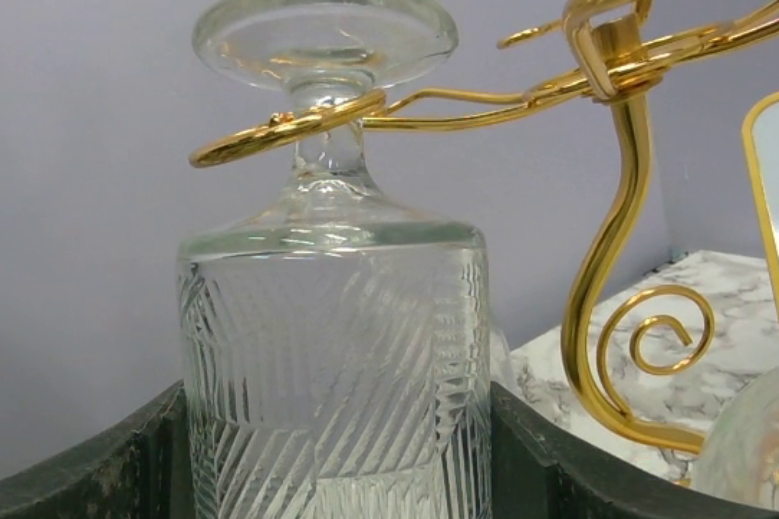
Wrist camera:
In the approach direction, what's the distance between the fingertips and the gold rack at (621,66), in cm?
7.4cm
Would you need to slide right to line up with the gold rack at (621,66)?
Yes
